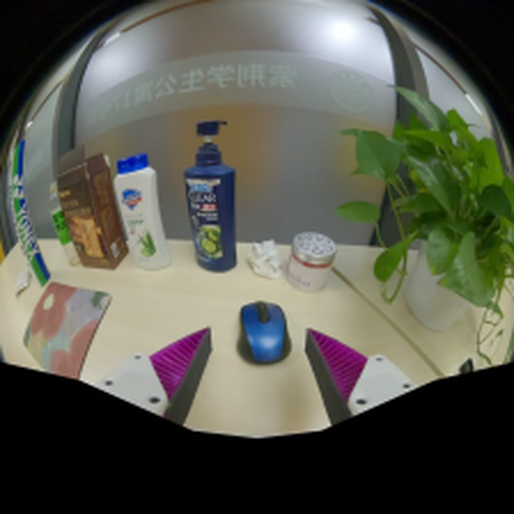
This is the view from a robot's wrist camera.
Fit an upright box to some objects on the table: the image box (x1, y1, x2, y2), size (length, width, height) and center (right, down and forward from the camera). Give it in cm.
- blue computer mouse: [239, 301, 291, 365], [7.4, 5.5, 3.9], [0.8, 9.2, 22.2] cm

